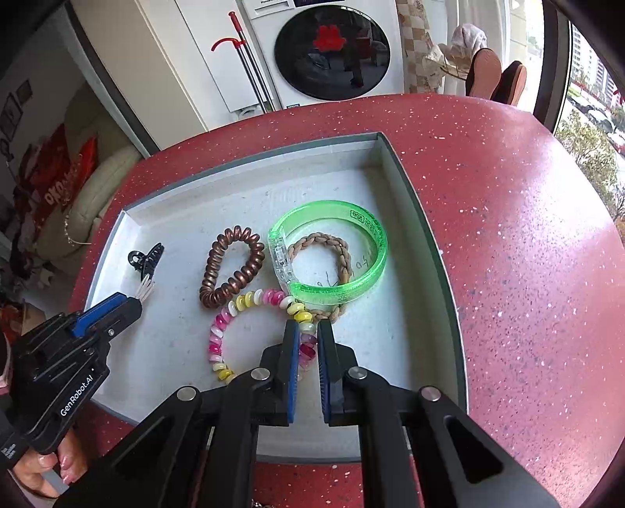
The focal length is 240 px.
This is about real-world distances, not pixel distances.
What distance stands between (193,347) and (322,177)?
17.3 centimetres

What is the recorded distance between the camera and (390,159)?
6.24 inches

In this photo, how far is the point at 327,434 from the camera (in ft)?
0.358

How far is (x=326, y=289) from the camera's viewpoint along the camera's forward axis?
134 millimetres

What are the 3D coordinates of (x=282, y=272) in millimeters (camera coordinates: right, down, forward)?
(-14, 4, 148)

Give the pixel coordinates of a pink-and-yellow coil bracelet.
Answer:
(250,313)

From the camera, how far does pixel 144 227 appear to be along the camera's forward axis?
0.241m

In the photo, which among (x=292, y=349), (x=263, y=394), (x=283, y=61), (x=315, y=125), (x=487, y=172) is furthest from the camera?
(x=283, y=61)

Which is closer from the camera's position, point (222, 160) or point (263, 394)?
point (263, 394)

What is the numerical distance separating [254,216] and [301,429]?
16.3 centimetres

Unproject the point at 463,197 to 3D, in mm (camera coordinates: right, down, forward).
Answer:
(131, -57, 162)

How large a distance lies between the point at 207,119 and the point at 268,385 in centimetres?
105.7

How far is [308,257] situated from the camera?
164 mm

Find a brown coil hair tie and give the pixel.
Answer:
[233, 270]

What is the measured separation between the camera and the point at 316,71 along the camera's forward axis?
802mm

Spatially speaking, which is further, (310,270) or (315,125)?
(315,125)

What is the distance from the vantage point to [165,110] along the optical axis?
68.0 cm

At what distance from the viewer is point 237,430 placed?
0.164 ft

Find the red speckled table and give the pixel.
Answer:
(527, 235)

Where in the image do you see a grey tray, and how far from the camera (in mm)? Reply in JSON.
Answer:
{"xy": [426, 242], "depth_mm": 120}

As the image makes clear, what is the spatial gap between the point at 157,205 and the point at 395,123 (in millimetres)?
285

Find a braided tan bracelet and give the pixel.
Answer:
[336, 254]
